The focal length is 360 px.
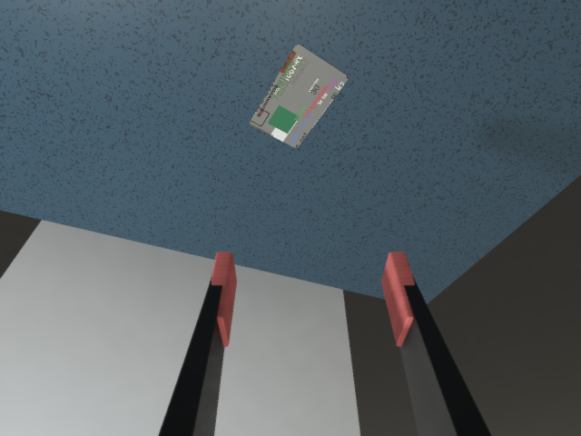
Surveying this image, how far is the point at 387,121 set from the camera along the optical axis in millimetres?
343

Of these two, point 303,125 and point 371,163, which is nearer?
point 303,125

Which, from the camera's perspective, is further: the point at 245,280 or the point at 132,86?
the point at 245,280

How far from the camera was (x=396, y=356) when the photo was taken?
208.8cm

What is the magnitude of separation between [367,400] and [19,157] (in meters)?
2.719

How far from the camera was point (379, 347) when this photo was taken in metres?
2.009

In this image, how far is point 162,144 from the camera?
0.362m

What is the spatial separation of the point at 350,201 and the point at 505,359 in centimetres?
223.5

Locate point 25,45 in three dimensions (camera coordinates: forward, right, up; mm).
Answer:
(296, -217, 141)

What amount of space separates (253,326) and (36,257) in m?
0.426

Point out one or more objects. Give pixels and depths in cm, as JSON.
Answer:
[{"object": "card", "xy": [298, 96], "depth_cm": 32.5}]

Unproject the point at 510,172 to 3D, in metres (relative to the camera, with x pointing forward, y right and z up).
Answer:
(0.385, 0.235, 0.049)

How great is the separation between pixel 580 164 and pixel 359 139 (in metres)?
0.238

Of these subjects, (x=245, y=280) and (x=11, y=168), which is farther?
(x=245, y=280)

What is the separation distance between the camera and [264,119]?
34.1 centimetres

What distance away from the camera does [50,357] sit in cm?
56.8

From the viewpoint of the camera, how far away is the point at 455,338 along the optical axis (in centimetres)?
193.4

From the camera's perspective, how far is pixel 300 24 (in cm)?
28.5
